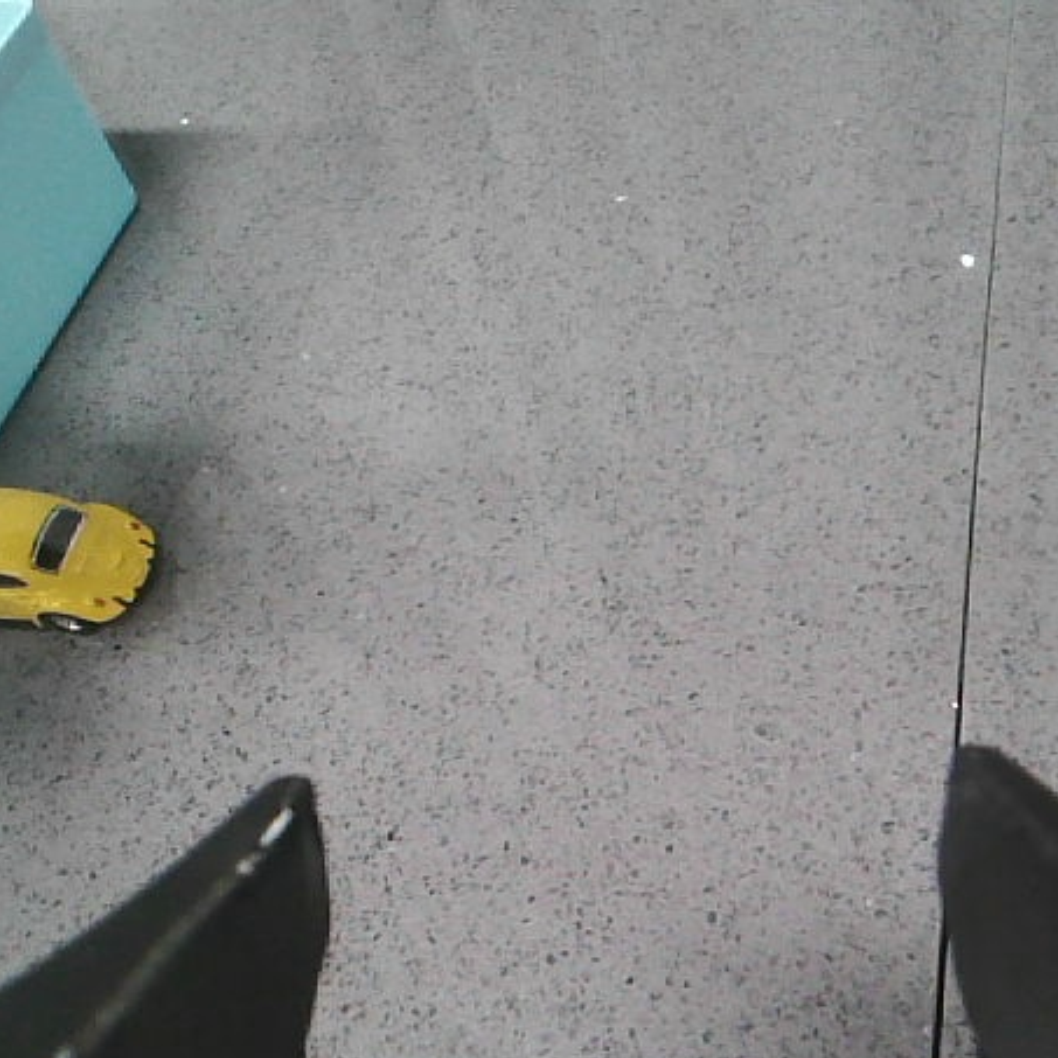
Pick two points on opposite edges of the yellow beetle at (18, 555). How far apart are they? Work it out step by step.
Physical span ≈ 4.5 cm
Endpoints: (14, 618), (24, 492)
Apparent span = √((24 - 14)² + (618 - 492)²) = 126 px
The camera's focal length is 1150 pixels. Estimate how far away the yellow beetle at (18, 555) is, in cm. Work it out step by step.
Depth = focal length · physical span / apparent span = 1150 · 4.5 / 126 = 41.1 cm
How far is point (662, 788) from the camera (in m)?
0.347
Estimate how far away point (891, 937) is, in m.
0.312
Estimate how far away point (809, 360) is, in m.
0.426
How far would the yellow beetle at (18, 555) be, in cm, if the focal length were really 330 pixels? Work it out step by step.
Depth = focal length · physical span / apparent span = 330 · 4.5 / 126 = 11.8 cm
